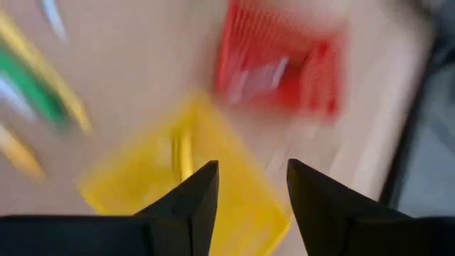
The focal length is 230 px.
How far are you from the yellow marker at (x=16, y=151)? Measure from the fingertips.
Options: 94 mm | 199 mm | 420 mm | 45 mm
199 mm

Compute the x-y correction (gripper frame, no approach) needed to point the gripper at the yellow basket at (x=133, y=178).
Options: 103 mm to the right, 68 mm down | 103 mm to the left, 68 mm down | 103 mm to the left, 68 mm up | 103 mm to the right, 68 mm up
103 mm to the left, 68 mm down

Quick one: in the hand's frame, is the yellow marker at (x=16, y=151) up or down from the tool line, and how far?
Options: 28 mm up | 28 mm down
28 mm down

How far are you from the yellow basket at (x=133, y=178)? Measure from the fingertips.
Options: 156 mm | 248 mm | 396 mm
156 mm

